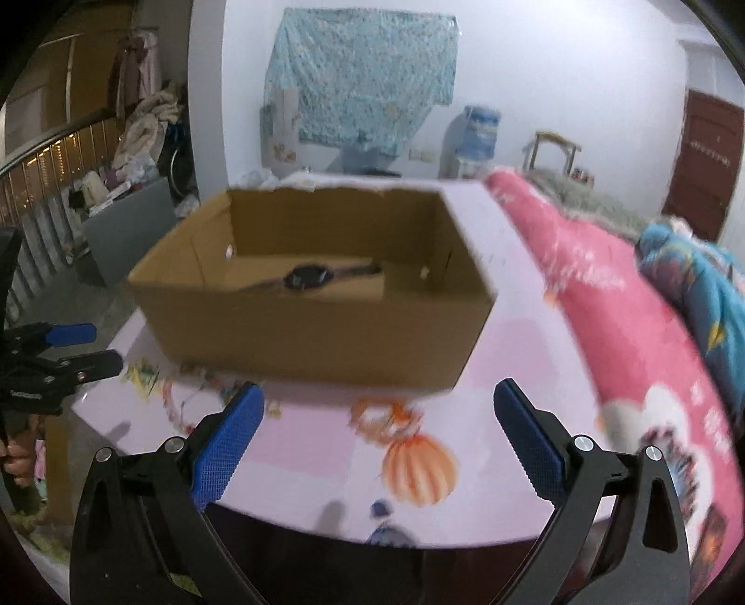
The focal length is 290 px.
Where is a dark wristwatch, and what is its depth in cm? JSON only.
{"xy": [306, 276], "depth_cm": 33.5}
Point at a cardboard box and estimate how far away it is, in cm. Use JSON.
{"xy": [404, 326], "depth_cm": 18.2}
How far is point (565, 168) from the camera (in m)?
1.669
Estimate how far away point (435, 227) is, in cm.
33.9
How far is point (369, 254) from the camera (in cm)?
38.4
